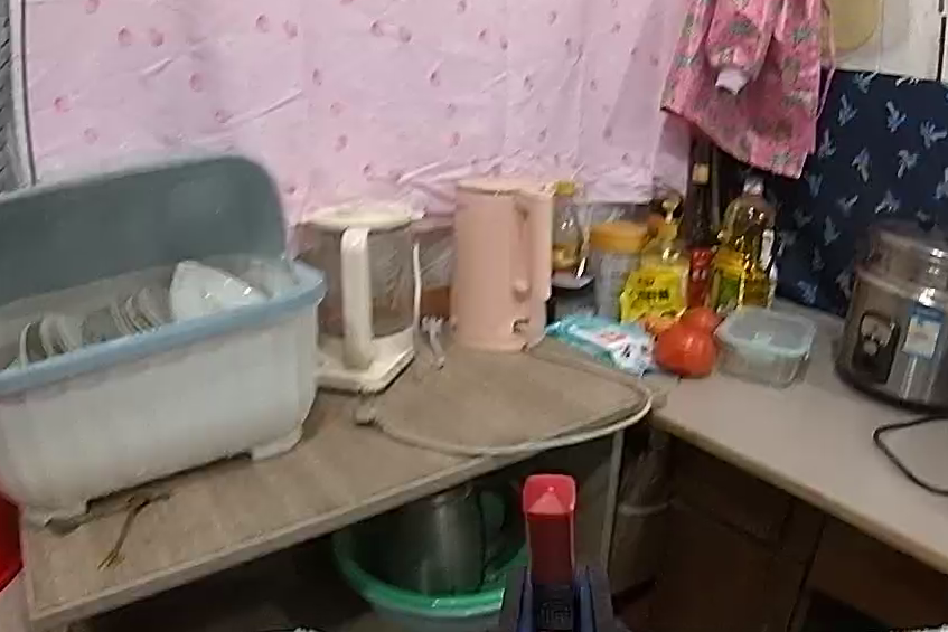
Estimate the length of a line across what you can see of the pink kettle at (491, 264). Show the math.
True size: about 14.0 cm
Opposite edges: (455, 263), (550, 266)
Size in pixels = sqrt((550 - 455)^2 + (266 - 263)^2) = 95 px
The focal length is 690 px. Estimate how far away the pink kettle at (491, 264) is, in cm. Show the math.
Distance from the camera = focal length * true size / size in pixels = 690 * 14.0 / 95 = 101.7 cm
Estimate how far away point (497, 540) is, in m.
1.016
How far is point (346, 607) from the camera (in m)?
0.973
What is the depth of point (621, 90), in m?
1.214
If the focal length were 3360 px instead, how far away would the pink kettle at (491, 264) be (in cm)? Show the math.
Distance from the camera = focal length * true size / size in pixels = 3360 * 14.0 / 95 = 495.2 cm
